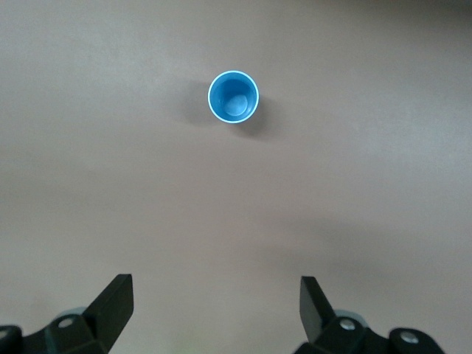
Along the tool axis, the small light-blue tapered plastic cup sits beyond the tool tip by 0.40m.
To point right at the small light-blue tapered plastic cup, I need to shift 0.01m to the right and 0.18m up.
